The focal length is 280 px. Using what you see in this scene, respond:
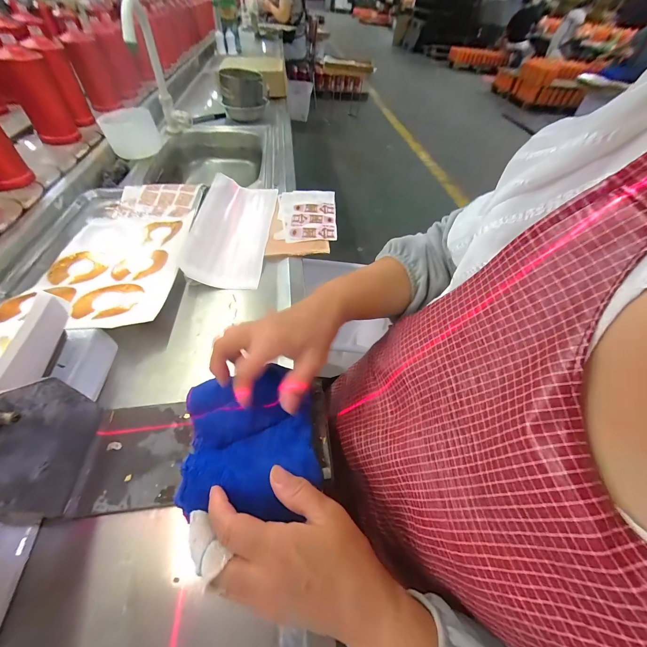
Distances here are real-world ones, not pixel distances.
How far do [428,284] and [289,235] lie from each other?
11.81 inches

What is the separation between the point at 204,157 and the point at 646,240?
3.715ft

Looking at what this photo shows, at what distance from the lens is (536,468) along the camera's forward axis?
0.465ft

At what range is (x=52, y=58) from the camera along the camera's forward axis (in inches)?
26.92

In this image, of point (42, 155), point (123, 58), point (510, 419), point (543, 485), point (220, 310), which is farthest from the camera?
point (123, 58)

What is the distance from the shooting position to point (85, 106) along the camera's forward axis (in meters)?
0.805

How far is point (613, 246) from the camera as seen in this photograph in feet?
0.478

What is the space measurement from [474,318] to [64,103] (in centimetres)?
109.5

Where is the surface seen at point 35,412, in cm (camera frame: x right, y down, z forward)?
(-23.7, 7.3, 23.0)

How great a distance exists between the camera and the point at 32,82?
0.637 m

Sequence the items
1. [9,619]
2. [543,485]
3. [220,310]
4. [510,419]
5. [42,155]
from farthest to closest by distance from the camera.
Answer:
[42,155], [220,310], [9,619], [510,419], [543,485]

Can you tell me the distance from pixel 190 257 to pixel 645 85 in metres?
0.494

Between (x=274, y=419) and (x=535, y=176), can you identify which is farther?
(x=274, y=419)

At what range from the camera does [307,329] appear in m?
0.268

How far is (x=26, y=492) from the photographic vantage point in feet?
0.717

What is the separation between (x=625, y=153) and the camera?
0.159m

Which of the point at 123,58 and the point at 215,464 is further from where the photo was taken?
the point at 123,58

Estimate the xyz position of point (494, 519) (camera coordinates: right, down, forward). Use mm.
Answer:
(100, 115, 164)

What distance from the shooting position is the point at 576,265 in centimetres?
15.7

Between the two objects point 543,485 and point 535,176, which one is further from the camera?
point 535,176

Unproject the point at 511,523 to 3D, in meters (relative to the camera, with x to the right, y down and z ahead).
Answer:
(0.104, 0.110, 0.153)

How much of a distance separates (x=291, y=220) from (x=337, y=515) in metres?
0.500

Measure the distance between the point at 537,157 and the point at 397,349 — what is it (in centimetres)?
18.0
